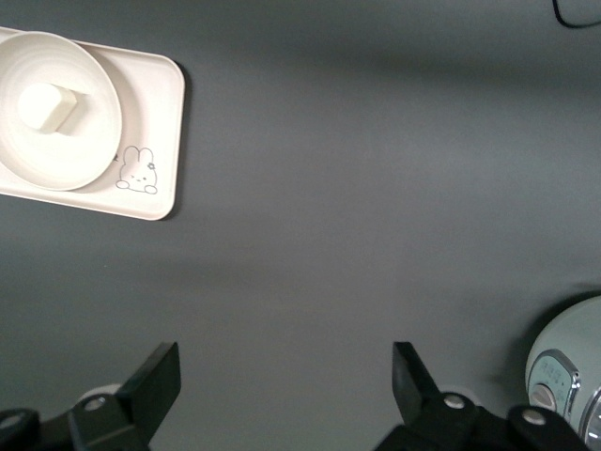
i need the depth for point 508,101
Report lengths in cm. about 47.3 centimeters
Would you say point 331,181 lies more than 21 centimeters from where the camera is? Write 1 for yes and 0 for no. 1
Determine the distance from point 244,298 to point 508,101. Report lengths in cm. about 45.6 centimeters
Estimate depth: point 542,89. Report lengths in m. about 0.468 meters
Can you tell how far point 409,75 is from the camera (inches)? about 18.5 inches
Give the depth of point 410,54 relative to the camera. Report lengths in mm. about 466 millimeters
